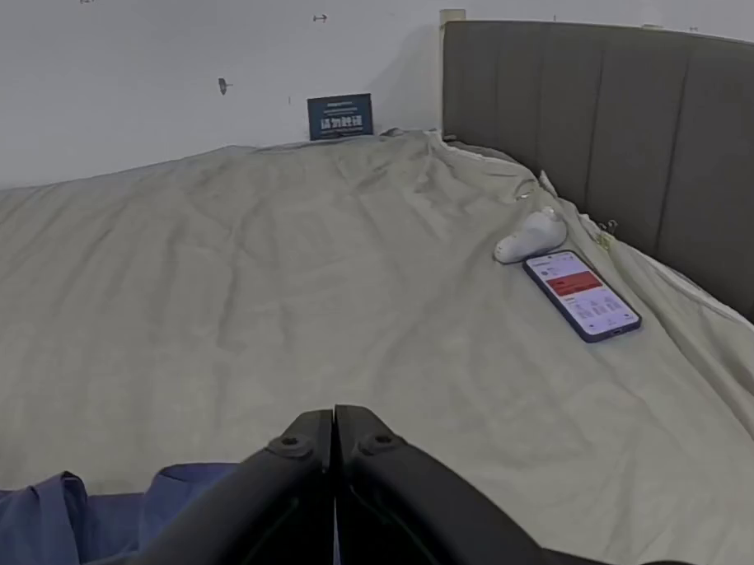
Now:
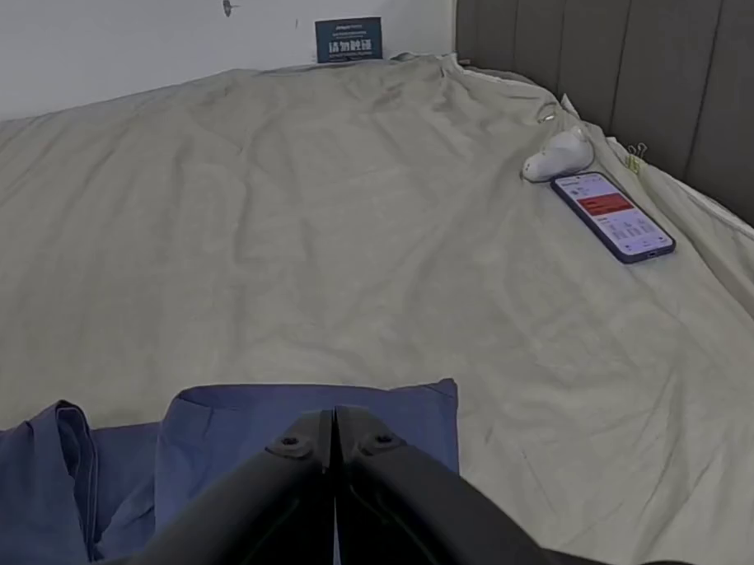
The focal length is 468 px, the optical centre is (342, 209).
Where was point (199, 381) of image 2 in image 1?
[181, 458]
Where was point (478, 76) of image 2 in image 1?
[461, 153]
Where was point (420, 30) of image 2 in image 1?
[409, 106]
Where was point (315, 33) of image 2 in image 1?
[307, 110]
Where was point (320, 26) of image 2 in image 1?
[312, 103]
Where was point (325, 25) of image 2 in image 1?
[317, 102]
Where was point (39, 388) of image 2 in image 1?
[40, 455]
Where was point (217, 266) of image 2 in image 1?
[202, 349]
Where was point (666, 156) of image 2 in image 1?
[636, 231]
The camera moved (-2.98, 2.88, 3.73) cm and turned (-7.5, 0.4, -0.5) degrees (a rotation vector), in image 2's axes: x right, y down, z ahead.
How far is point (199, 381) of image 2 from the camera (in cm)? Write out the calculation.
In image 1: (181, 458)
Lens distortion: too large to triangulate
Depth by eye ≈ 32.6 cm
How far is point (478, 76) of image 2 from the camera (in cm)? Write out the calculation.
In image 1: (461, 153)
Lens distortion: too large to triangulate
Depth by eye ≈ 87.9 cm
